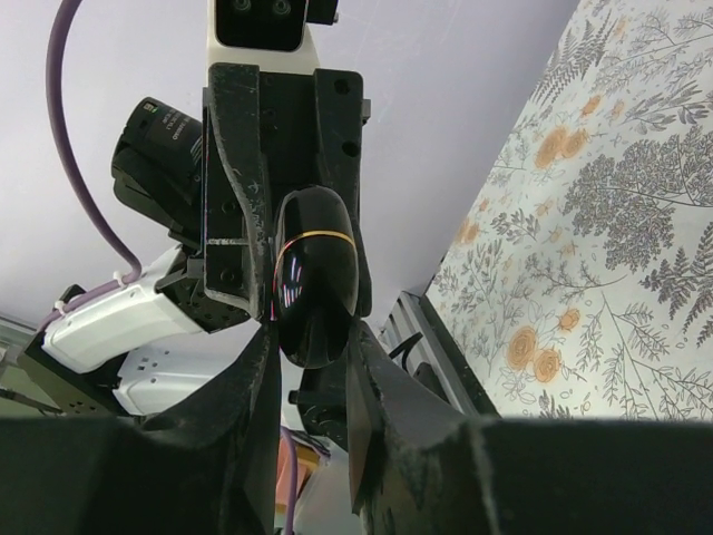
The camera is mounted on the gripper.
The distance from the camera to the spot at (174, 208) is 29.5 centimetres.
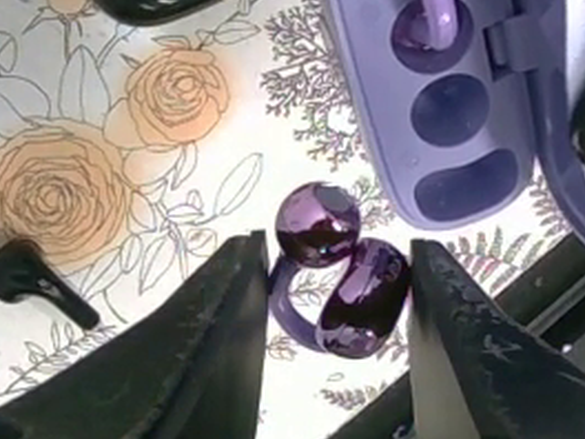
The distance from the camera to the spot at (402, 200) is 15.7 centimetres.
